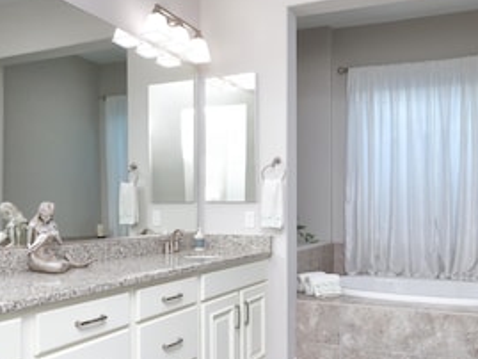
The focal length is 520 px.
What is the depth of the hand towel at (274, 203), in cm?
318.9
